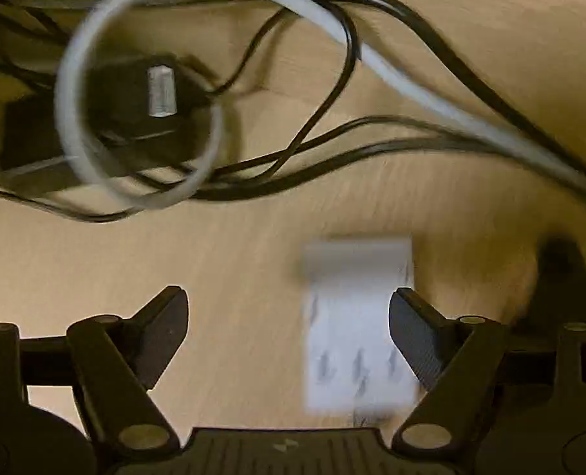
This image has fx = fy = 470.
* **the white adapter near (359, 327) depth:** 8.3 inches
* **depth to the spot at pixel (227, 147):** 9.5 inches
* **lens-to-spot at pixel (530, 144) distance:** 7.3 inches
* **depth of the spot at pixel (357, 128):** 9.2 inches
* **depth order the spot at pixel (82, 240) vs the spot at pixel (281, 34) - farther:** the spot at pixel (82, 240)
* **the spot at pixel (407, 24) depth from viewpoint:** 6.1 inches
